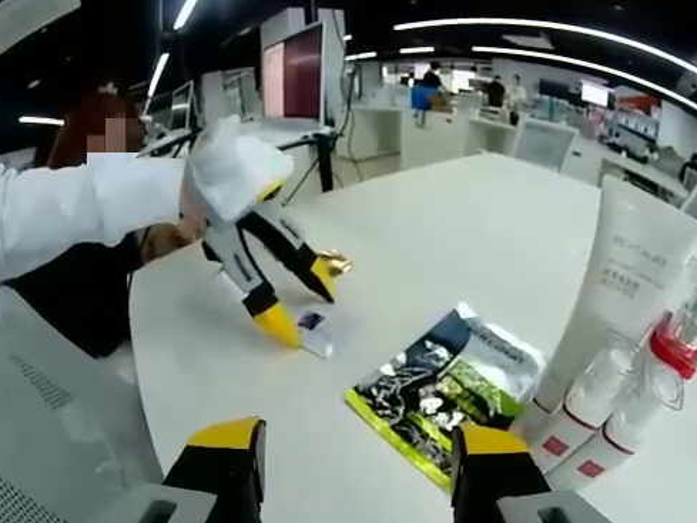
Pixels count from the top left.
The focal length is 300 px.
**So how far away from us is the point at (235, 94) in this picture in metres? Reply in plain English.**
Measured from the camera, the point at (235, 94) is 4.0 metres away.

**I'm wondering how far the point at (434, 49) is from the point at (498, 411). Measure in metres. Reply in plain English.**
Measured in 3D, the distance from the point at (498, 411) to the point at (434, 49) is 5.6 metres.

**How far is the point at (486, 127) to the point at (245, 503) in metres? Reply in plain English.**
The vector from the point at (486, 127) to the point at (245, 503) has a length of 2.8 metres.

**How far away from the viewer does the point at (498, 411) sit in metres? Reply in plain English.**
The range from the camera to the point at (498, 411) is 0.2 metres.

